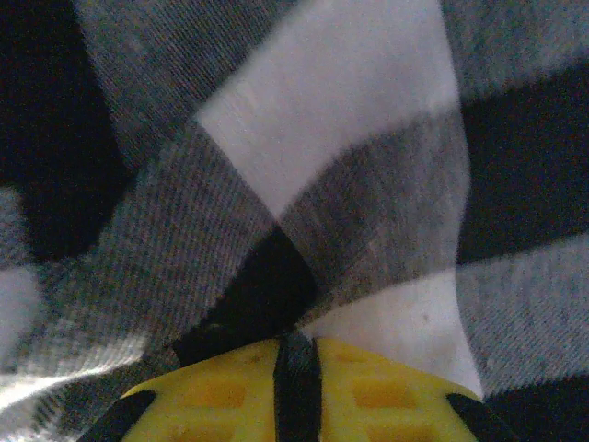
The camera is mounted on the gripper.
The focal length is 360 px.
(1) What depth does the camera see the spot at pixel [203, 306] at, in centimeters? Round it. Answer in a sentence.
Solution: In this image, the depth of the spot at pixel [203, 306] is roughly 8 cm.
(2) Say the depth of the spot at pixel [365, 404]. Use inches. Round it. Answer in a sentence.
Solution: Seen from the camera, the spot at pixel [365, 404] lies at a depth of 3 in.
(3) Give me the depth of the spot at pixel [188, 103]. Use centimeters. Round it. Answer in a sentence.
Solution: The range from the camera to the spot at pixel [188, 103] is 7 cm.
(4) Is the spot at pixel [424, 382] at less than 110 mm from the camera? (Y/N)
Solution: Y
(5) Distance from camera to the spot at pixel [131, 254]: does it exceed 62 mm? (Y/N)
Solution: Y
